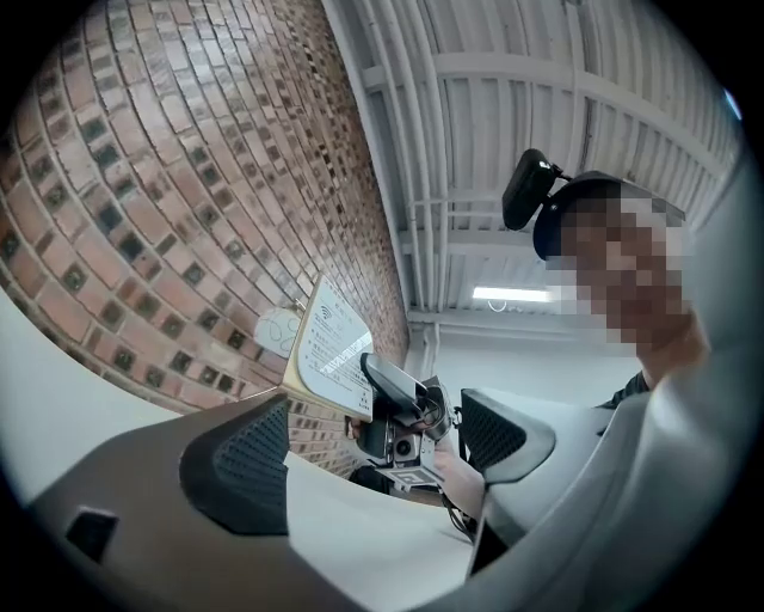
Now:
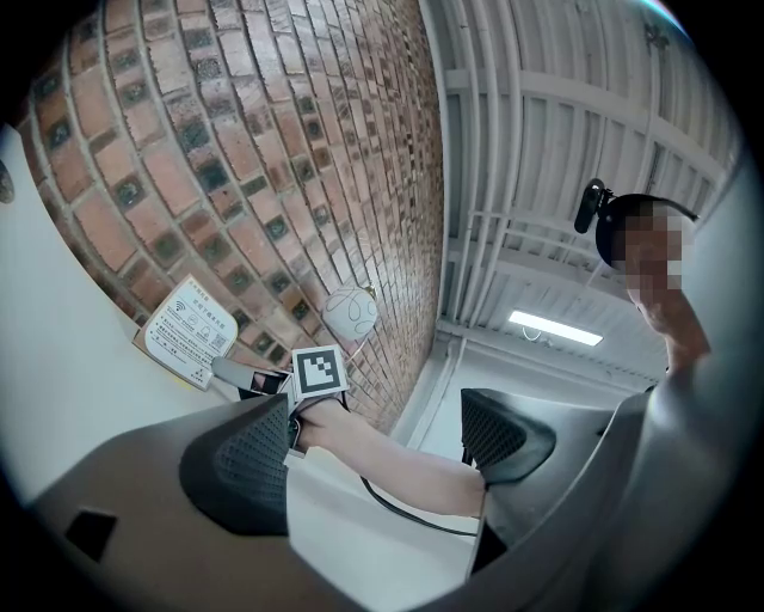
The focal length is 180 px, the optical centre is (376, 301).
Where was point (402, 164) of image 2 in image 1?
[318, 176]
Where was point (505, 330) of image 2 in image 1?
[475, 306]
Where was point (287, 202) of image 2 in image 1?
[198, 249]
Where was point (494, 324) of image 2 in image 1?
[464, 303]
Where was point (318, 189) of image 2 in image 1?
[225, 228]
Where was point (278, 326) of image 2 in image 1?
[219, 358]
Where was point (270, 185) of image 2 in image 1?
[179, 239]
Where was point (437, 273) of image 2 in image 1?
[392, 268]
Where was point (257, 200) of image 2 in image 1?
[171, 255]
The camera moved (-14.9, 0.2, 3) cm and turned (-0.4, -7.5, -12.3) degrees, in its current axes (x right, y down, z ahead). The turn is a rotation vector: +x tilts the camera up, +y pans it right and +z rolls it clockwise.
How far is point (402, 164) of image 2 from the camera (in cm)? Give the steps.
Match in image 1: (318, 176)
Lens distortion: too large to triangulate
Depth ≈ 65.3 cm
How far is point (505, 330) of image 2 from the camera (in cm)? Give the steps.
Match in image 1: (475, 306)
Lens distortion: too large to triangulate
Depth ≈ 278.2 cm
